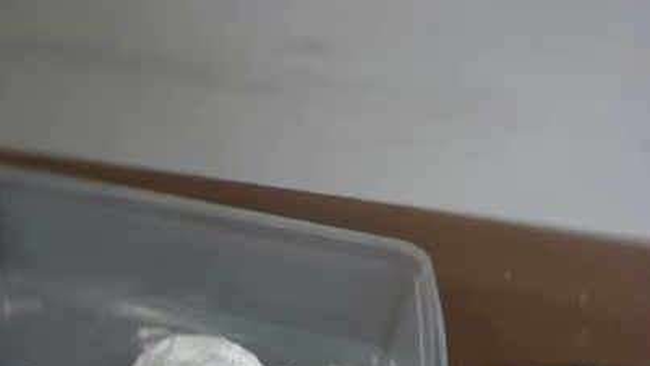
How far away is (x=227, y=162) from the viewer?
0.64 meters

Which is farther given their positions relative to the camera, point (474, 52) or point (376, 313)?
point (474, 52)

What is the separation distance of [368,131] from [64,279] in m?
0.36

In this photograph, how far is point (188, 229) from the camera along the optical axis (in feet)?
1.17

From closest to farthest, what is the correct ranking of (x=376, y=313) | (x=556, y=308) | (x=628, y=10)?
1. (x=376, y=313)
2. (x=556, y=308)
3. (x=628, y=10)

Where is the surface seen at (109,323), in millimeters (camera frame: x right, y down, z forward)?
(-157, 102, 373)

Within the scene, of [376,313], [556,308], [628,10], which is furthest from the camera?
[628,10]

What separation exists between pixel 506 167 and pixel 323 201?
0.711ft

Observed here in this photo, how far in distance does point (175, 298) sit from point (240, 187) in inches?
10.02

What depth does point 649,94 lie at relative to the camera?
1.886 feet

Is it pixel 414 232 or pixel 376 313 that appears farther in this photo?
pixel 414 232

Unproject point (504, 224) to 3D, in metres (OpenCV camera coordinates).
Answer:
(0.215, 0.050, 0.633)

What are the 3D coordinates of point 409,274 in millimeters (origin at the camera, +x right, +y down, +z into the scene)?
(53, 58, 332)

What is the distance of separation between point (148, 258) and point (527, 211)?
1.498 ft

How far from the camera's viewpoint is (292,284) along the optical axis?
364mm

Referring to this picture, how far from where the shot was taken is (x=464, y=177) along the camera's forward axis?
0.63 m

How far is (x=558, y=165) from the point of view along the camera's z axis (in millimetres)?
614

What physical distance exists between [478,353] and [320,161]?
300 millimetres

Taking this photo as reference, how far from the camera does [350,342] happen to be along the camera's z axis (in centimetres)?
38.0

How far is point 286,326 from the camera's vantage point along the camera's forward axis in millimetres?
386

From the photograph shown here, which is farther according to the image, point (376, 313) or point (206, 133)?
point (206, 133)

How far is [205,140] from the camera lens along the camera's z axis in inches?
24.68

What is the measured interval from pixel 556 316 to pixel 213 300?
0.31m
